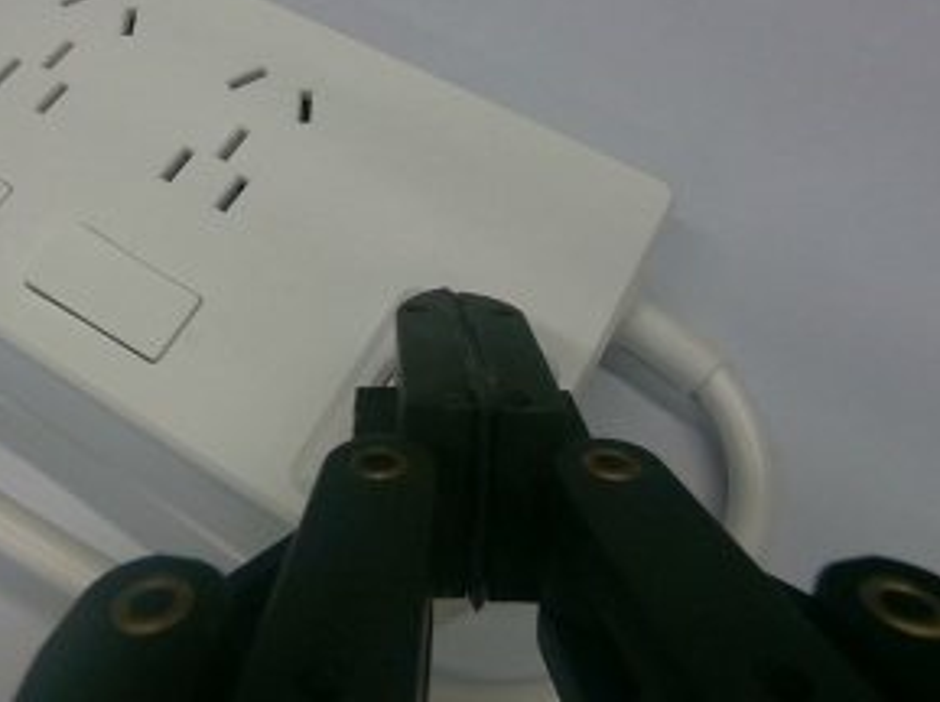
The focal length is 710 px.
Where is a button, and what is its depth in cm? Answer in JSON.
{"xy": [118, 294], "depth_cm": 12.1}
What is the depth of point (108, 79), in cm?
14.0
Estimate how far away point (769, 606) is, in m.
0.055
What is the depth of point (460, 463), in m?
0.078
